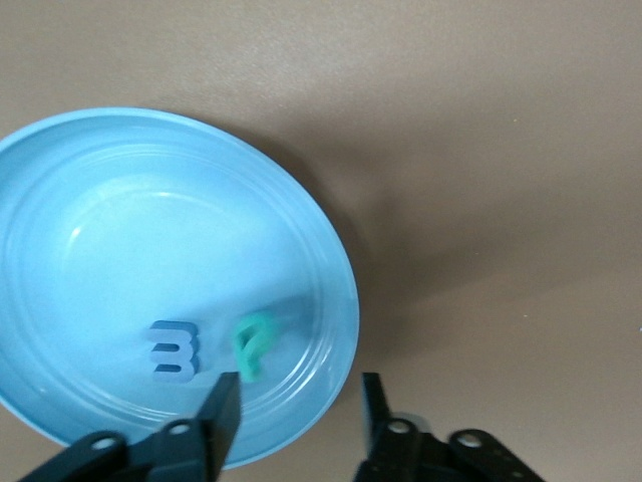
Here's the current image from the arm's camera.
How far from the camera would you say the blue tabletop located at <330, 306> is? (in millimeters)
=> Not in this picture
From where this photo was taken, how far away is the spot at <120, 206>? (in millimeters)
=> 184
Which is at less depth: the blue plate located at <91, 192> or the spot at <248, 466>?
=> blue plate located at <91, 192>
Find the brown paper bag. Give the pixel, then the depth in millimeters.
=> Not in the image
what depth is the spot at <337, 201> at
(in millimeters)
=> 194
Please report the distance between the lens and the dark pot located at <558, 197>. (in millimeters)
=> Can't see any dark pot
